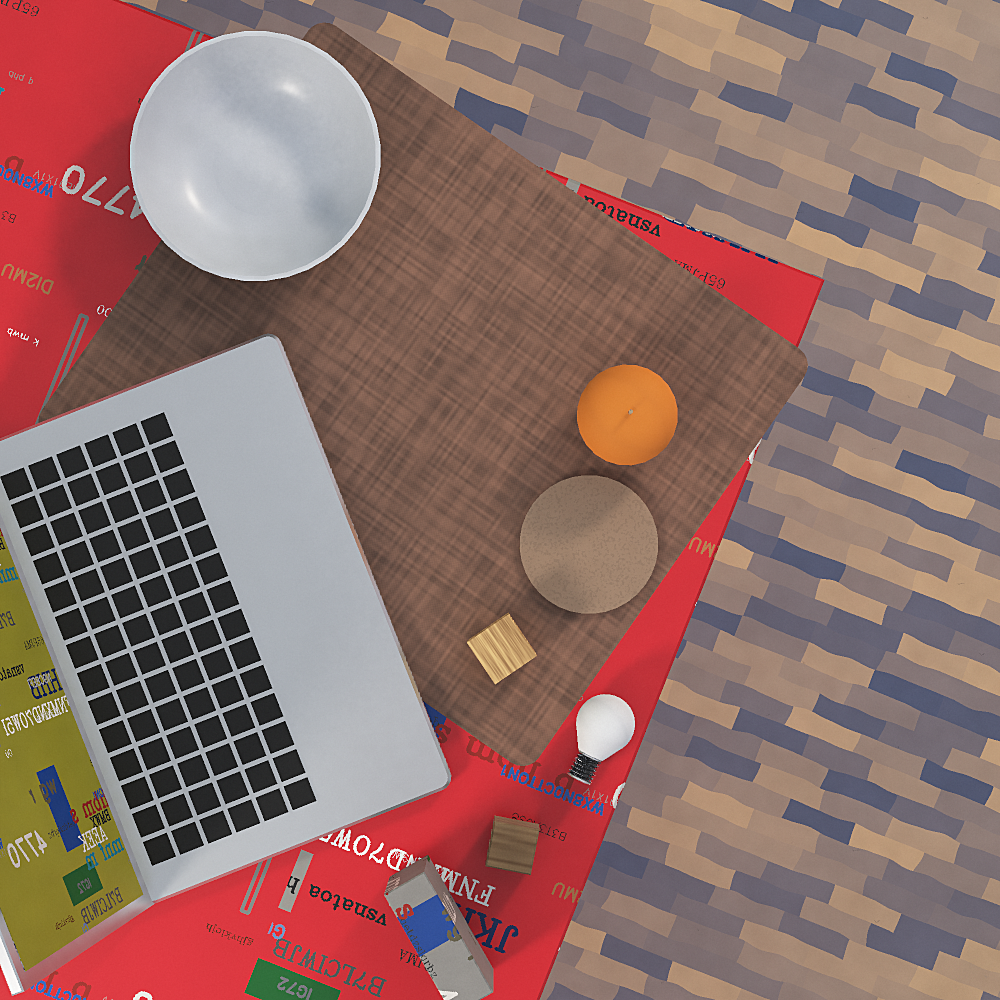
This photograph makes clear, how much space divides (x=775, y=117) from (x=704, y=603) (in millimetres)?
508

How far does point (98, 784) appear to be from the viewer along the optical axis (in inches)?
53.29

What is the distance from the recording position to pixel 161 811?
136.5 centimetres

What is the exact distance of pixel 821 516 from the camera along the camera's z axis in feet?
7.345

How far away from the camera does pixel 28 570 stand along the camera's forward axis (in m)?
1.367

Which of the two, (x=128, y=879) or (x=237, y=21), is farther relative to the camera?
(x=237, y=21)

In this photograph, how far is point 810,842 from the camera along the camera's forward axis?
2.233 m

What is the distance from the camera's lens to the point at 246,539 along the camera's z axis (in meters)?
1.367

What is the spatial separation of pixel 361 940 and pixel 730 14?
121.6 centimetres

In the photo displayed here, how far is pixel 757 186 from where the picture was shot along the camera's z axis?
2.244 m

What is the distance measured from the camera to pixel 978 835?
2.233 m

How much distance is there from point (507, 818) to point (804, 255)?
1.030 meters

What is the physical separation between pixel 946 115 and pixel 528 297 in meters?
1.008

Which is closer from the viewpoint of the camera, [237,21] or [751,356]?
[751,356]

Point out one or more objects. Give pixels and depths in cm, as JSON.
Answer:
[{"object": "cube", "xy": [501, 648], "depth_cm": 134.7}]

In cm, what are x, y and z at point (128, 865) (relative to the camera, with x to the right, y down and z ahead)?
(-23.1, 22.8, 135.1)

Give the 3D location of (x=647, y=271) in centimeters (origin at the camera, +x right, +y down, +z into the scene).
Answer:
(9.4, -14.6, 138.2)
